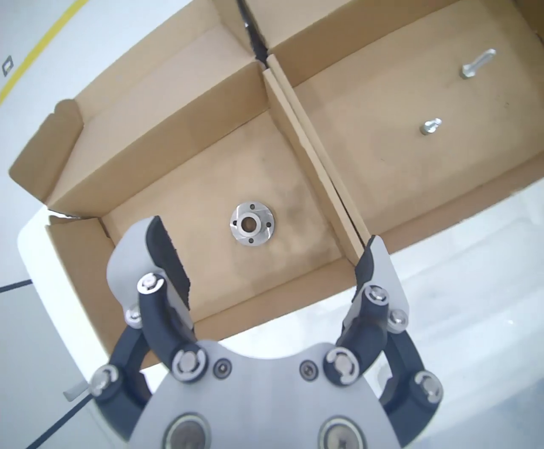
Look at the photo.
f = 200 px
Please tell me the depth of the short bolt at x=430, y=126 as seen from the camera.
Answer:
20.6 centimeters
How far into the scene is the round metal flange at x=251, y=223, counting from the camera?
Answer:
24.6 centimeters
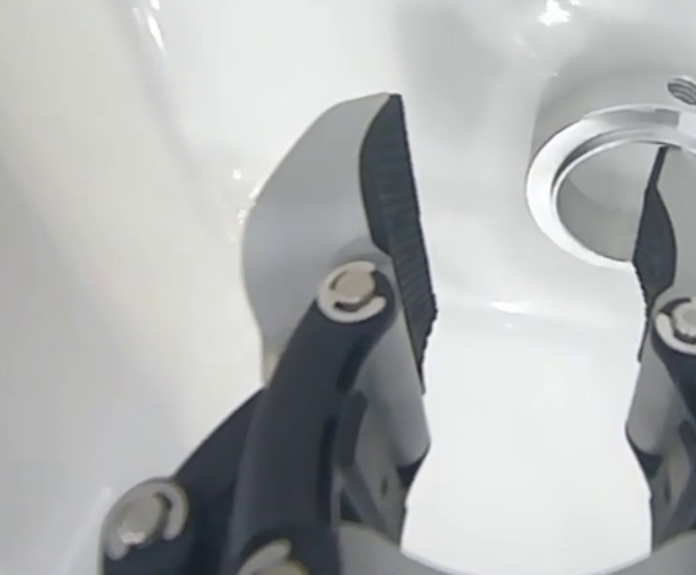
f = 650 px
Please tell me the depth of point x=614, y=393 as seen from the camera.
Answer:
21.0 centimeters
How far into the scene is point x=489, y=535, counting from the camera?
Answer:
34.8 centimeters
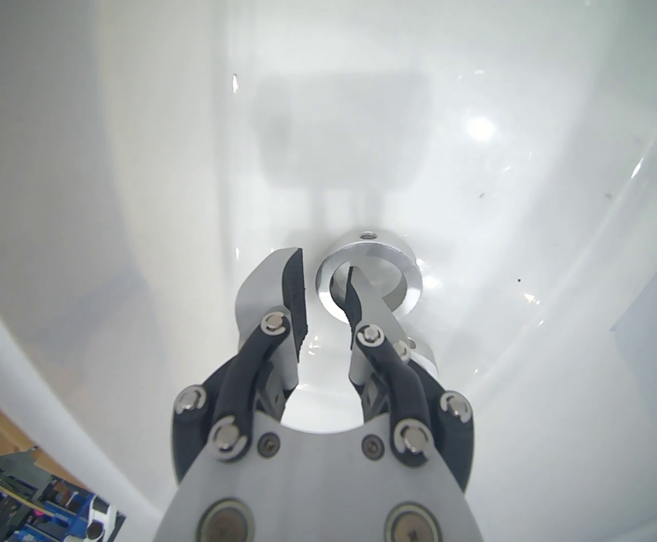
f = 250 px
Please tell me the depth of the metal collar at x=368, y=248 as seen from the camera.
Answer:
11.4 centimeters
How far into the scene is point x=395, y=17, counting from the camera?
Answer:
7.9 centimeters
